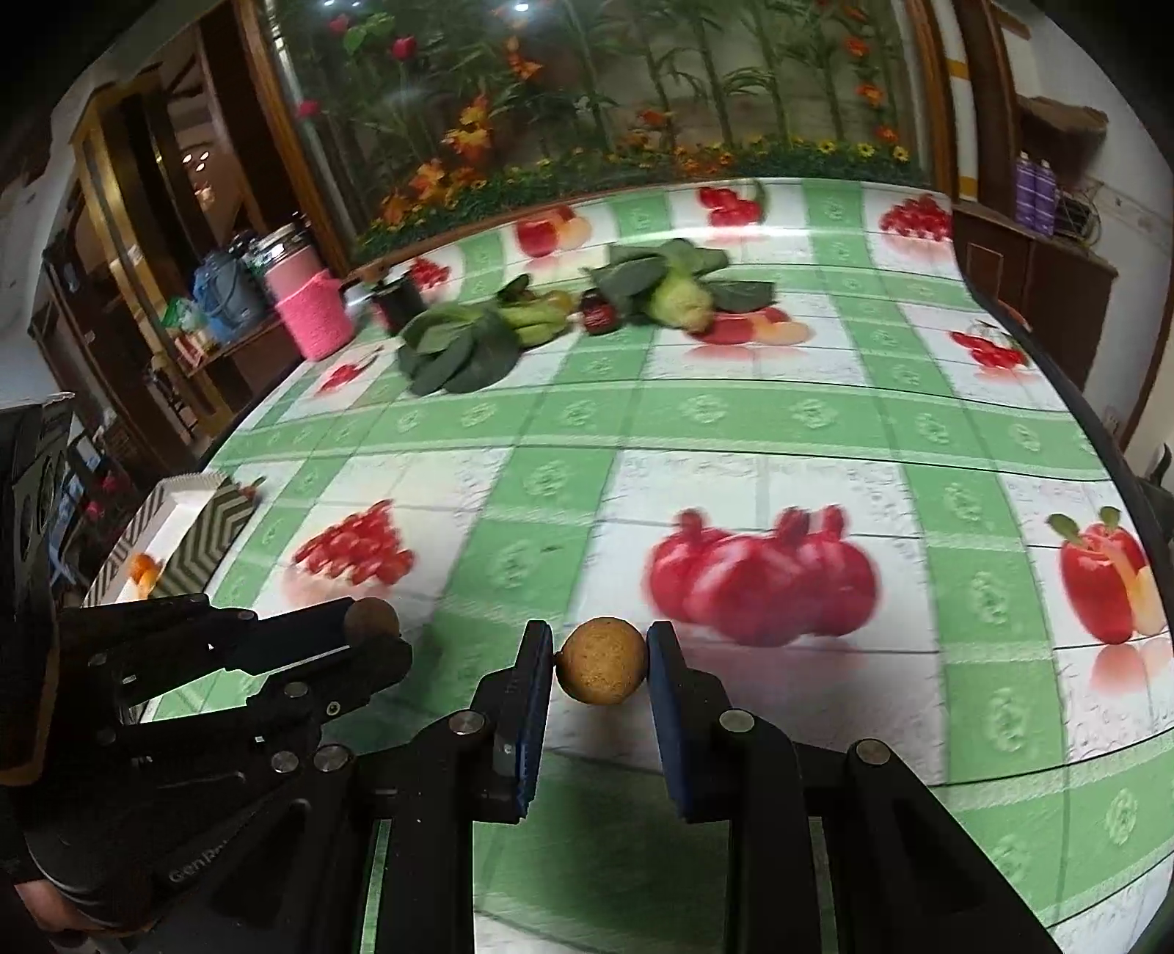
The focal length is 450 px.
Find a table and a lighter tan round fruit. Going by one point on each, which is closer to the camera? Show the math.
Table: pixel (734, 419), depth ≈ 21.6 cm
Lighter tan round fruit: pixel (604, 663), depth ≈ 10.9 cm
Comparison: 10.9 < 21.6
Closer: lighter tan round fruit
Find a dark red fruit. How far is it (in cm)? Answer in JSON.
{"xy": [599, 314], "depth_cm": 30.5}
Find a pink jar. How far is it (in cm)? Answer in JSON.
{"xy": [312, 309], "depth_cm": 43.4}
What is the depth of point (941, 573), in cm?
13.4
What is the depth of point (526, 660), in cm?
10.2
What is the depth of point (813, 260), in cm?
33.3
